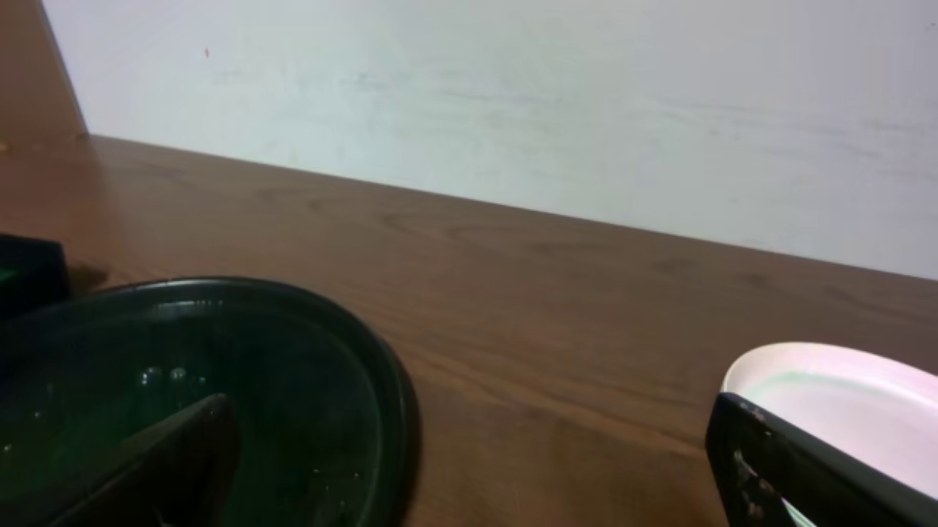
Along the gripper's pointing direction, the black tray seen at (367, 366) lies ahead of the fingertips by 20.8 cm.
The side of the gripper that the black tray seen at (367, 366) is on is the left.
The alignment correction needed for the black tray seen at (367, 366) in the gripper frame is 7.2 cm to the left and 14.0 cm down.
